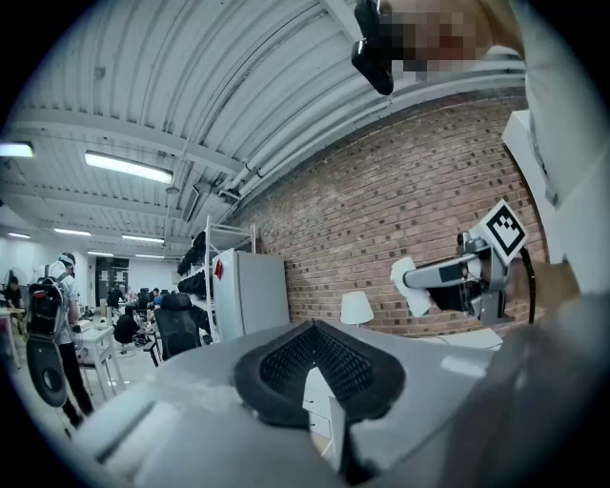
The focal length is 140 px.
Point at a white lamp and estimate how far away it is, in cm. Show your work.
Position in the image: (356, 308)
Opposite edges: (341, 307), (371, 307)
Size in pixels = 371 - 341 = 30 px
True size ≈ 18.2 cm
Distance = focal length · true size / size in pixels = 140 · 18.2 / 30 = 84.9 cm
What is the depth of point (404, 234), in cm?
84.5
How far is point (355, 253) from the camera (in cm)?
104.4
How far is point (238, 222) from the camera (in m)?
2.26
